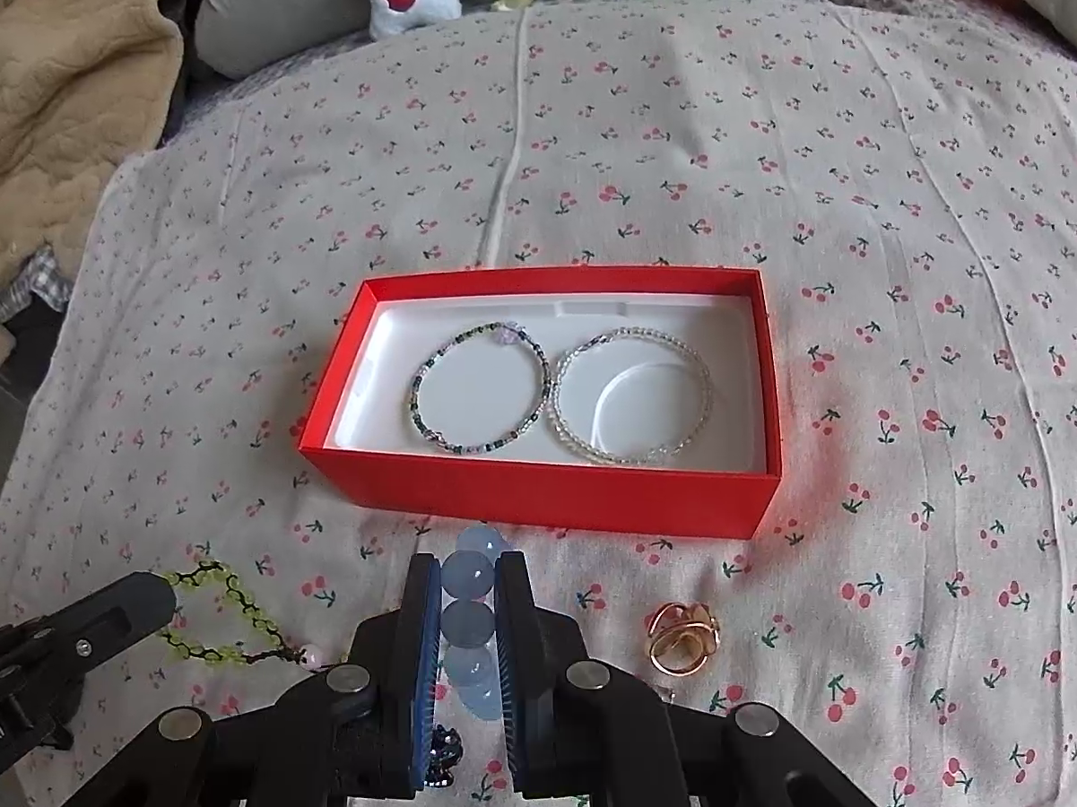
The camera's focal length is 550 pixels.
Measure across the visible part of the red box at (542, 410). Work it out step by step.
True size ~ 10.9 cm
Endpoints: (537, 525), (549, 267)
Apparent size = sqrt((549 - 537)**2 + (525 - 267)**2) = 258 px
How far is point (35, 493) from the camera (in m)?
0.422
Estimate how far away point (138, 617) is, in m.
0.144
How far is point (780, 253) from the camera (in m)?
0.251
